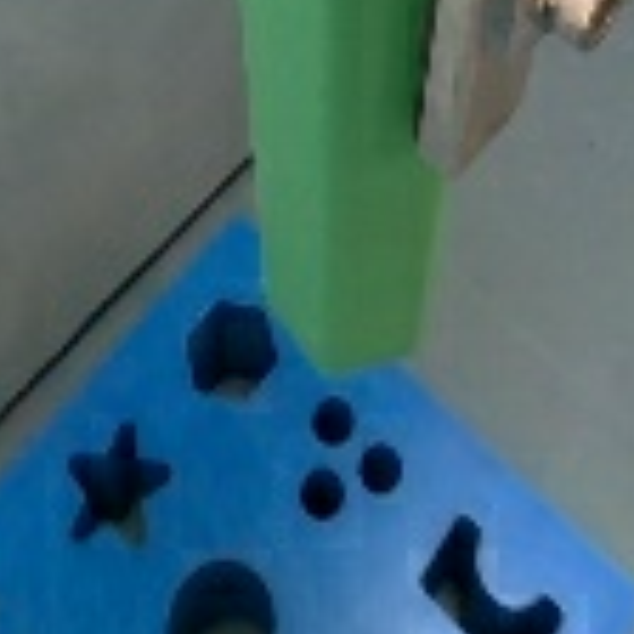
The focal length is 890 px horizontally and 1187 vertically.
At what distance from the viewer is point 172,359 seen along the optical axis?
41.3 centimetres

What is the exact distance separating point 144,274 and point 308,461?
0.506ft

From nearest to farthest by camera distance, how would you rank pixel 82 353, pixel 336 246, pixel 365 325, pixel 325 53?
1. pixel 325 53
2. pixel 336 246
3. pixel 365 325
4. pixel 82 353

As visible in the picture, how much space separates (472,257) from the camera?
1.640 feet

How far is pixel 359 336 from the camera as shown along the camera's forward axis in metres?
0.190

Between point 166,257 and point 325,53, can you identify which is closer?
point 325,53

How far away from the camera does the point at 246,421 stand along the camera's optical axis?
398 mm

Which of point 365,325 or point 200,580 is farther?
point 200,580

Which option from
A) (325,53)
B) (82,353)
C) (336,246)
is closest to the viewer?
(325,53)

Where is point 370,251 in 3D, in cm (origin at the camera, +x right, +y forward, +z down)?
(1.0, 16.7, -0.9)

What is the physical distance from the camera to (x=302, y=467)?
1.272 feet

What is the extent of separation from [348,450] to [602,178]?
0.760ft

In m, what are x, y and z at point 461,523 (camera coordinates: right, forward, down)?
(0.061, 0.383, 0.064)

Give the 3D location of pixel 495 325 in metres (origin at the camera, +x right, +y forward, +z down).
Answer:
(0.095, 0.480, 0.003)

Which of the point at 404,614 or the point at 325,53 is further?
the point at 404,614

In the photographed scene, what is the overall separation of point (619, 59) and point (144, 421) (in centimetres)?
36.1

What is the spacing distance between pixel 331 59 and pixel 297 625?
259mm

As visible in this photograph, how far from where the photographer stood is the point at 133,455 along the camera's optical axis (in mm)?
414

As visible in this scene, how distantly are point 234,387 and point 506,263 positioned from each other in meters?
0.161

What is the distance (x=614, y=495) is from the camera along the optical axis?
438 mm

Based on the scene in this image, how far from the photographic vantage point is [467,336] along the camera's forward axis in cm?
47.7

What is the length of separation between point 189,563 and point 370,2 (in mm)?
277

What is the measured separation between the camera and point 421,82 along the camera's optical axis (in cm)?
13.6
